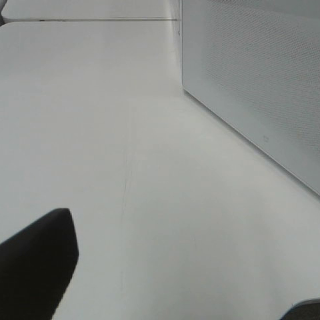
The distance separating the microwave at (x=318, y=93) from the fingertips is 254 millimetres.
